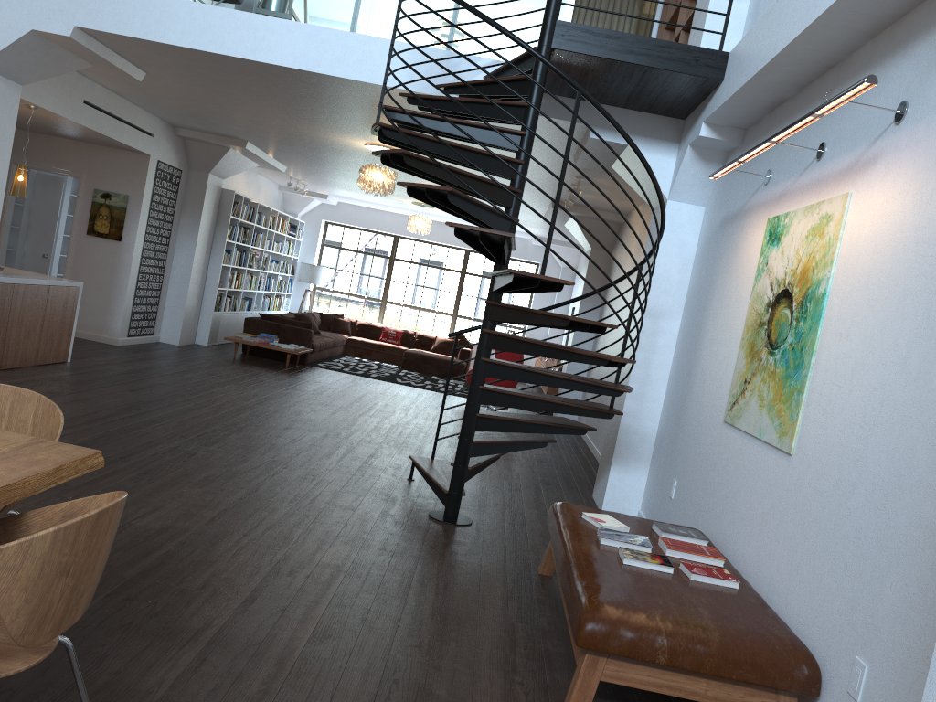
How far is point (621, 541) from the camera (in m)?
3.90
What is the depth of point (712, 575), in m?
3.61
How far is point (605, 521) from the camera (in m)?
4.23
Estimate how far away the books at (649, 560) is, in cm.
365.9
